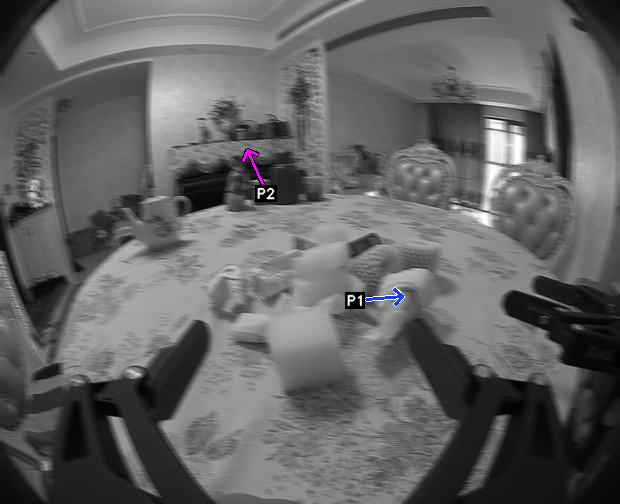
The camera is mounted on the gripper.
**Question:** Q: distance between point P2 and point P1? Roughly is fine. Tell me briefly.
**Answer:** approx 274 cm

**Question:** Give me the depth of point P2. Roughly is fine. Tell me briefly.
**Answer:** About 254 cm from the camera.

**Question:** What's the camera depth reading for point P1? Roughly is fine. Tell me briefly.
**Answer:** It's about 27 cm away.

